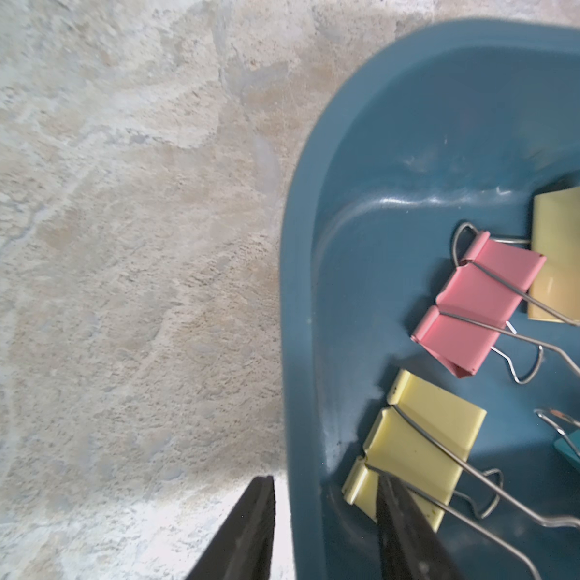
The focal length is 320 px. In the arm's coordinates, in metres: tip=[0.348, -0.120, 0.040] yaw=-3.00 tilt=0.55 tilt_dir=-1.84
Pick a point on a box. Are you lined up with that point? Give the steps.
Box: at (428, 125)
Spot straight below the gripper: (317, 440)
Error right in the picture ≈ 0.027 m
Error up in the picture ≈ 0.098 m
Picture right, in the arm's axes = (cos(yaw), sin(yaw)) = (cos(-3.00), sin(-3.00)) = (-0.990, -0.141)
Picture up, in the arm's axes = (-sin(yaw), cos(yaw)) = (0.141, -0.990)
Move = error right · picture right + error up · picture up = 0.027 · (-0.990, -0.141) + 0.098 · (0.141, -0.990) = (-0.013, -0.101) m
Target = tip + move = (0.348, -0.120) + (-0.013, -0.101) = (0.335, -0.221) m
Length of the move = √((-0.013)² + (-0.101)²) = 0.102 m
Lined up (within 0.02 m)? 0.102 ≥ 0.02, so no
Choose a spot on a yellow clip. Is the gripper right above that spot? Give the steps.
Yellow clip: at (419, 442)
Spot straight below the gripper: (317, 440)
Error right in the picture ≈ 0.035 m
Error up in the picture ≈ 0.000 m
Picture right, in the arm's axes = (cos(yaw), sin(yaw)) = (cos(-3.00), sin(-3.00)) = (-0.990, -0.141)
Picture up, in the arm's axes = (-sin(yaw), cos(yaw)) = (0.141, -0.990)
Move = error right · picture right + error up · picture up = 0.035 · (-0.990, -0.141) + 0.000 · (0.141, -0.990) = (-0.035, -0.005) m
Target = tip + move = (0.348, -0.120) + (-0.035, -0.005) = (0.313, -0.125) m
Length of the move = √((-0.035)² + (-0.005)²) = 0.035 m
Lined up (within 0.02 m)? 0.035 ≥ 0.02, so no
